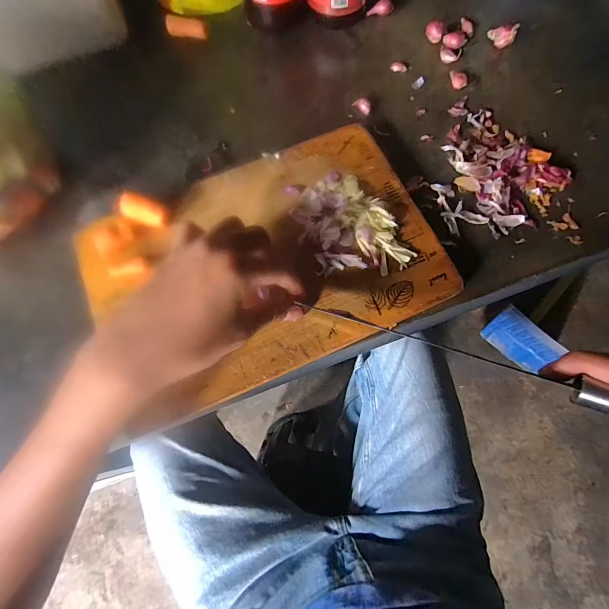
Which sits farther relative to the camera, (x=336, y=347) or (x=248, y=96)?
(x=248, y=96)

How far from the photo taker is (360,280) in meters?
0.286

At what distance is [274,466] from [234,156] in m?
0.498

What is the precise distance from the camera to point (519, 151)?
0.330 metres

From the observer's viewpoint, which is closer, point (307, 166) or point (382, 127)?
point (307, 166)

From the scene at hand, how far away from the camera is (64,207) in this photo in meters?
0.327

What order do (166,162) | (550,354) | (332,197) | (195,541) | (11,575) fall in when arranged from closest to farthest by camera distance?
1. (11,575)
2. (332,197)
3. (166,162)
4. (195,541)
5. (550,354)

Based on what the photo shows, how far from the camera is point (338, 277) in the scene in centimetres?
28.8

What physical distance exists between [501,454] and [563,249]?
35.09 inches

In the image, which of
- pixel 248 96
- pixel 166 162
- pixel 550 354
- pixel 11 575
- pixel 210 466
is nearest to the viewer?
pixel 11 575

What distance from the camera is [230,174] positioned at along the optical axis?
12.77 inches

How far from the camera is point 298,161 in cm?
32.6

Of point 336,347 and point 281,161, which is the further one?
point 281,161

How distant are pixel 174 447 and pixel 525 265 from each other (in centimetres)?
51.1

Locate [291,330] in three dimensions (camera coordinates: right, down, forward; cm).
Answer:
(-1.1, 2.1, 27.5)

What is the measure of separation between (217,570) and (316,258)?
409 millimetres

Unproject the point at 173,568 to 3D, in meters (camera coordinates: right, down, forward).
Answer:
(-0.173, 0.347, 0.443)

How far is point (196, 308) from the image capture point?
0.657 ft

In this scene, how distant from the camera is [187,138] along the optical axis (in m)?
0.353

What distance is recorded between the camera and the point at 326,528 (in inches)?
17.83

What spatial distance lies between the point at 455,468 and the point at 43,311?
52.2 centimetres

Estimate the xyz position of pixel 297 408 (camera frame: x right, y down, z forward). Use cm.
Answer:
(-2.0, 31.2, 101.6)

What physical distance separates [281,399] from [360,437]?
0.501 metres
